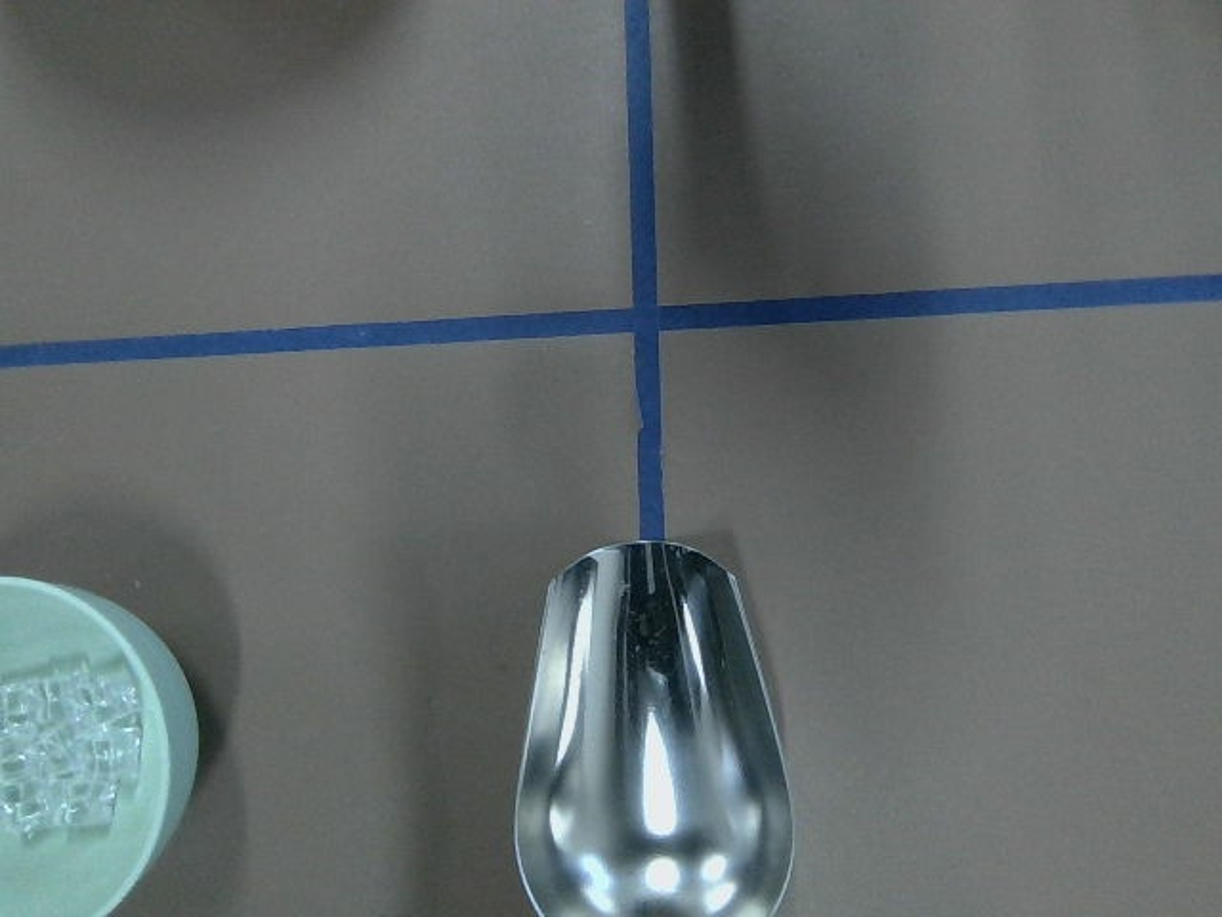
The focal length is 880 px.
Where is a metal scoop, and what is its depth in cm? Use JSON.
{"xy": [650, 747], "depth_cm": 32.0}
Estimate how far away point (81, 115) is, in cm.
39.2
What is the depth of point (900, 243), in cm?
35.1
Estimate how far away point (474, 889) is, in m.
0.355
